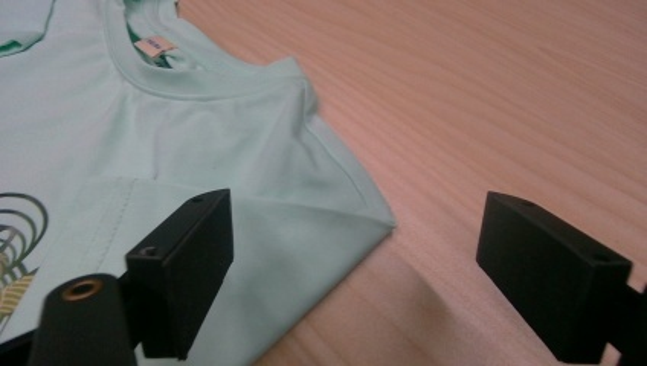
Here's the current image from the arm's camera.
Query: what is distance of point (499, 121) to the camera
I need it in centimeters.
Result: 16.0
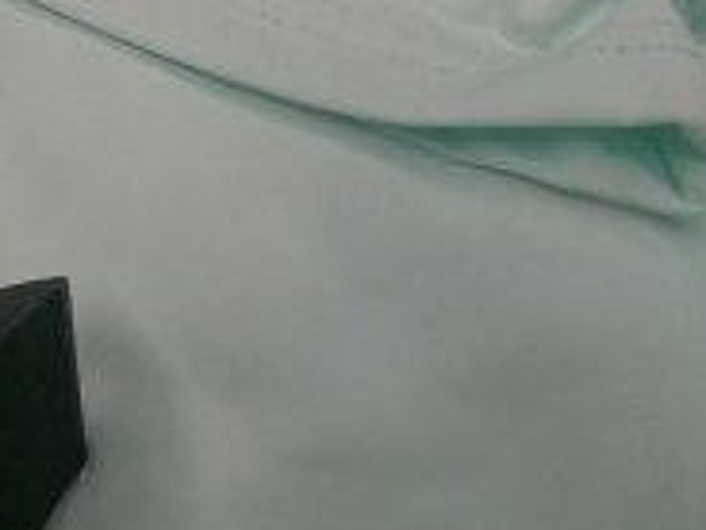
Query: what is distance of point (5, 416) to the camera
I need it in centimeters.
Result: 7.1
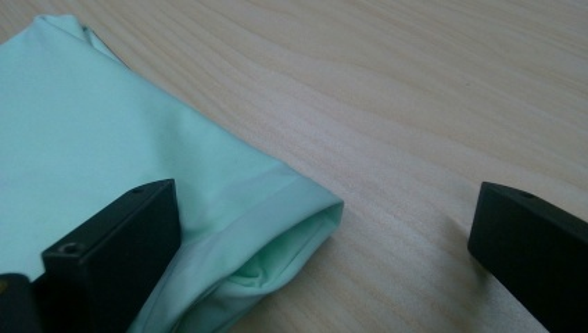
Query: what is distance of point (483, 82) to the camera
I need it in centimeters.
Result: 12.7
